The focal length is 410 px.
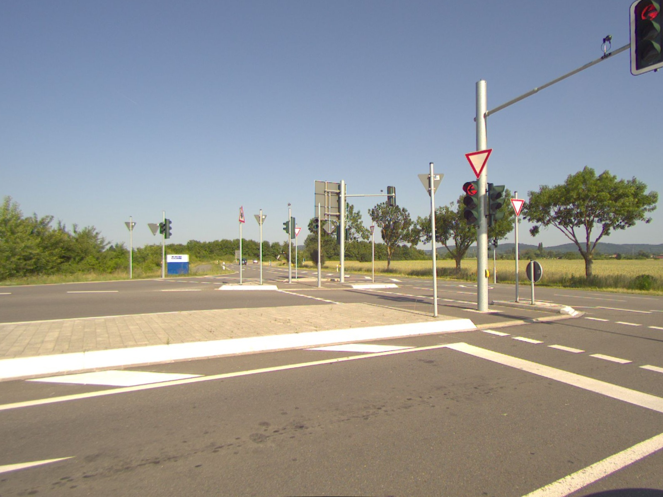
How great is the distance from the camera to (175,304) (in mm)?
10705

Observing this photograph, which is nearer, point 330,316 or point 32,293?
point 330,316

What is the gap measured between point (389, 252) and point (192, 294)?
47811 millimetres

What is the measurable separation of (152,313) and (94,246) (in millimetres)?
33865

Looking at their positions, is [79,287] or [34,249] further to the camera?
[34,249]

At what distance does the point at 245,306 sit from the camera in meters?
9.84

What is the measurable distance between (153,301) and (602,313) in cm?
1193

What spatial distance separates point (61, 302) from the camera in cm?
1037

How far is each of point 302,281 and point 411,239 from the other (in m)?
33.0

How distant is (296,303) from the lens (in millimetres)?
10611

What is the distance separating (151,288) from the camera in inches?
564

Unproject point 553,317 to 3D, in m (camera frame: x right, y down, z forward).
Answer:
(5.19, 1.56, 9.53)

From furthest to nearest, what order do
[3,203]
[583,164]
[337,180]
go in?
1. [583,164]
2. [3,203]
3. [337,180]

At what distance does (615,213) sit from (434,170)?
32.3 metres

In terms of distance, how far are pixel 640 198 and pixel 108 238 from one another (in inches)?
1777

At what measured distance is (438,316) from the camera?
27.8ft

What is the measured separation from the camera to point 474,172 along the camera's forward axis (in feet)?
36.6

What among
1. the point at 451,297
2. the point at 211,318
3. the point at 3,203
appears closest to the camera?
the point at 211,318

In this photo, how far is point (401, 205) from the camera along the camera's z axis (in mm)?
57965

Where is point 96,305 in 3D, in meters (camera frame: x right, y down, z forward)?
(-5.83, 1.36, 10.14)

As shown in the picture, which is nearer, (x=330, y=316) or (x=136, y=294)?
(x=330, y=316)

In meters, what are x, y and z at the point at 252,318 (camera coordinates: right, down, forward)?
(-1.54, 1.30, 7.92)

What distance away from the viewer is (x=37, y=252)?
3064 cm
